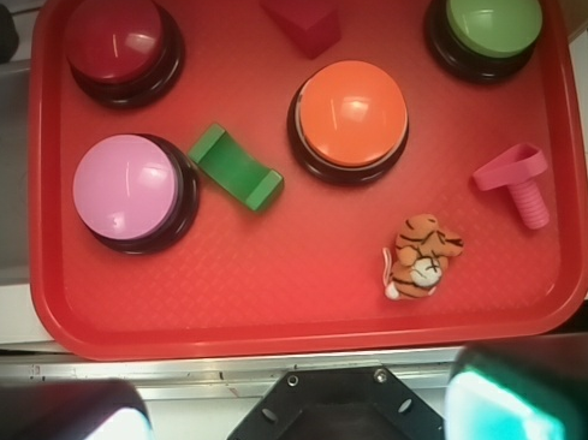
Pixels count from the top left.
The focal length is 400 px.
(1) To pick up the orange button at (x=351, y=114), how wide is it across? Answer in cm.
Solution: 7.4 centimeters
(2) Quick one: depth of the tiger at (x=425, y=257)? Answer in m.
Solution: 0.262 meters
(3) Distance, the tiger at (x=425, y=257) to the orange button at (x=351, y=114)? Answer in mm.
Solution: 106 millimeters
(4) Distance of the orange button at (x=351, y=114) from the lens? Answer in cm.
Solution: 25.9 centimeters
